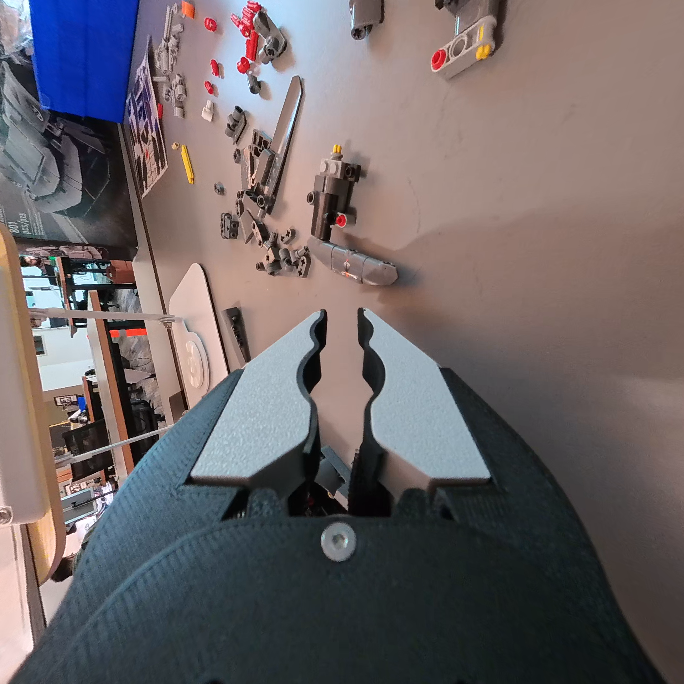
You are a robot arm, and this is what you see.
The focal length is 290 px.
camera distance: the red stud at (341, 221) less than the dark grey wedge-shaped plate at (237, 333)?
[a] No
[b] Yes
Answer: b
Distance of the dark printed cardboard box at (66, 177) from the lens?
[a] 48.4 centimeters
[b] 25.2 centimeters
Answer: a
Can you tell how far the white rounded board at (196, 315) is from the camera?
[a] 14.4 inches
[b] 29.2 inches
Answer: a
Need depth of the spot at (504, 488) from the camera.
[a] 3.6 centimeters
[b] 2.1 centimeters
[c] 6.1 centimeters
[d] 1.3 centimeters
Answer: c
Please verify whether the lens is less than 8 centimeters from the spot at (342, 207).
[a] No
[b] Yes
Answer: a
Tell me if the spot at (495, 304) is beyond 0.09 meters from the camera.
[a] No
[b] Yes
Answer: b
